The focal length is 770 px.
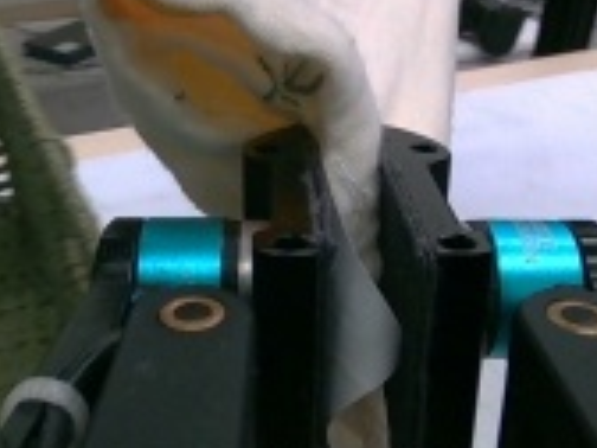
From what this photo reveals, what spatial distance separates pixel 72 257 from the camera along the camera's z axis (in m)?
0.304

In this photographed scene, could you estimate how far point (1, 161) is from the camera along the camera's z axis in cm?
42.6

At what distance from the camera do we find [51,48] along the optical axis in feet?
7.596

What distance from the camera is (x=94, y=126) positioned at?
2002 mm

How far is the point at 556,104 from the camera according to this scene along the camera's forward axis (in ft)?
2.155

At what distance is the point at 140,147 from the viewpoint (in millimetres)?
551

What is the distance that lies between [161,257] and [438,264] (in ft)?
0.097

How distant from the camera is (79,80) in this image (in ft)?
7.360

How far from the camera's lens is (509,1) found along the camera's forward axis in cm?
265.2

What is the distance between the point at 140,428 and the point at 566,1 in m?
1.676

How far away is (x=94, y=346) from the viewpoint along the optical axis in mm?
75

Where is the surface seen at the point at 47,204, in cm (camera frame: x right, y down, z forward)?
(-10.8, -0.9, 32.7)

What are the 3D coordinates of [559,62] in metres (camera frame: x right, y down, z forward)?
(0.270, -0.168, 0.799)

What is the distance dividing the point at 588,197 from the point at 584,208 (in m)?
0.013

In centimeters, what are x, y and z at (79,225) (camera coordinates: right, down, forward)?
(-8.2, 0.0, 28.7)
